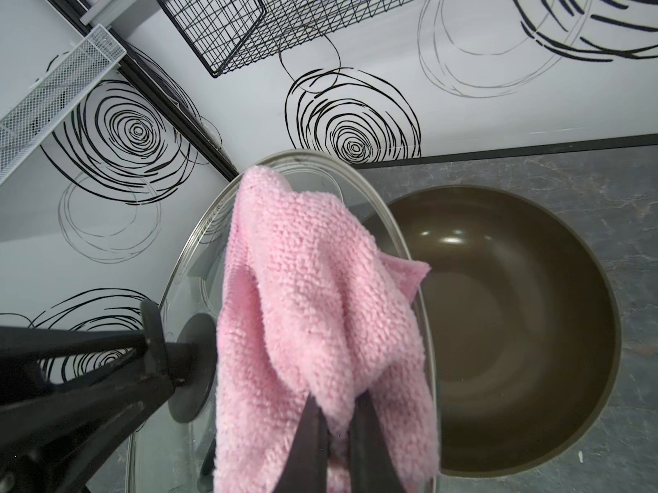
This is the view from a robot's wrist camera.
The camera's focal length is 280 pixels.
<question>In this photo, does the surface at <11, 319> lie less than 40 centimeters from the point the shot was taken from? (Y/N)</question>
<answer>N</answer>
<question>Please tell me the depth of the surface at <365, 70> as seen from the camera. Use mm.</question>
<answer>approximately 485 millimeters</answer>
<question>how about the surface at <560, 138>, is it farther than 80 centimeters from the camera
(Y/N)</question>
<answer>N</answer>
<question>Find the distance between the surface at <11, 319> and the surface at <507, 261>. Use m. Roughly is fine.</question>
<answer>approximately 0.84 meters</answer>
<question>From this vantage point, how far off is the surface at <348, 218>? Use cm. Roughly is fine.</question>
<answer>approximately 9 centimeters</answer>
